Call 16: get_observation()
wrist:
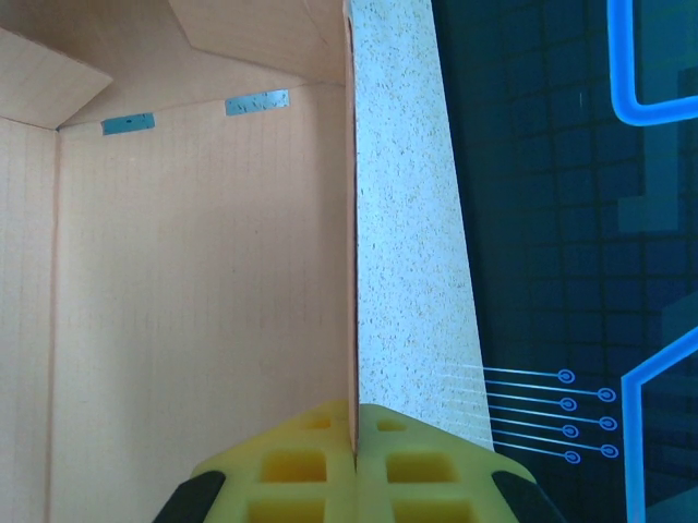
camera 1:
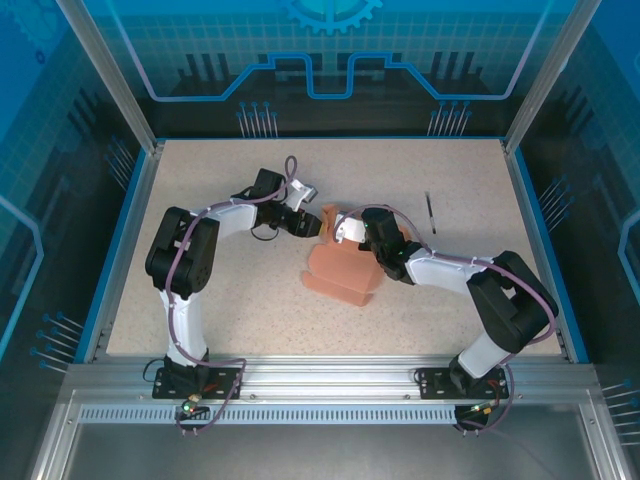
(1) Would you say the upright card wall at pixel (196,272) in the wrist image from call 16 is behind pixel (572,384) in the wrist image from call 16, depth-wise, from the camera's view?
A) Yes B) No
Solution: B) No
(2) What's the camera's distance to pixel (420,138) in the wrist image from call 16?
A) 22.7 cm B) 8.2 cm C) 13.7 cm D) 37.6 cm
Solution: D) 37.6 cm
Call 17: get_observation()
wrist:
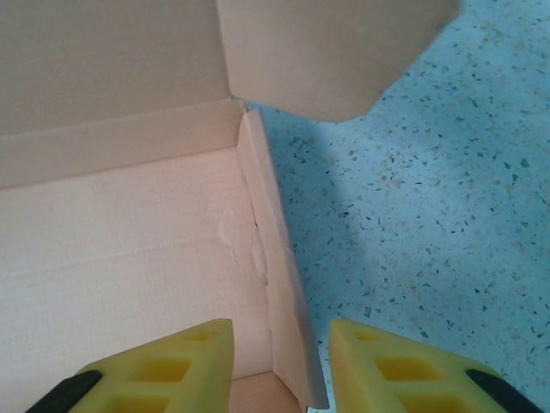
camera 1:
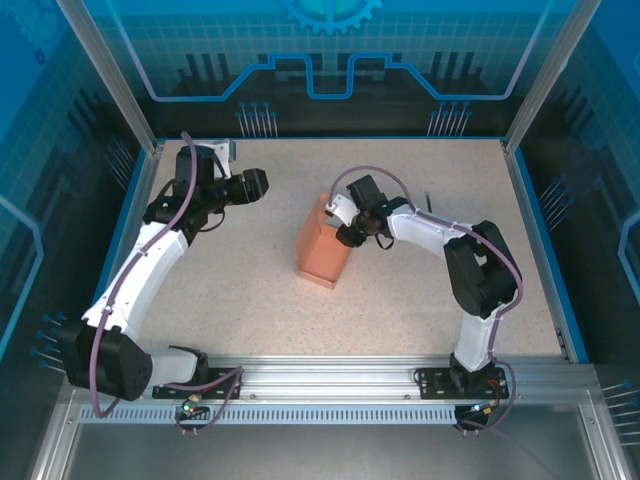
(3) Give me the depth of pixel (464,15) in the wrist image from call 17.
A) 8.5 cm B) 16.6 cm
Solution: B) 16.6 cm
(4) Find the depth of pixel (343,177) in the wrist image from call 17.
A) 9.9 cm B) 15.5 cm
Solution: B) 15.5 cm
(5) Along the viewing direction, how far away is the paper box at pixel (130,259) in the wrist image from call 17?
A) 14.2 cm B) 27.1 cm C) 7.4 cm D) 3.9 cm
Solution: A) 14.2 cm
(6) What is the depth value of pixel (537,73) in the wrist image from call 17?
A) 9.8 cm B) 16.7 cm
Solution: B) 16.7 cm
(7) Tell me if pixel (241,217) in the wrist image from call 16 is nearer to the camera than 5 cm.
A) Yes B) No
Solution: B) No
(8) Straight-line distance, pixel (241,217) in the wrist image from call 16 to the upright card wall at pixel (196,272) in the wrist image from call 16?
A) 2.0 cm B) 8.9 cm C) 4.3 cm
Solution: A) 2.0 cm
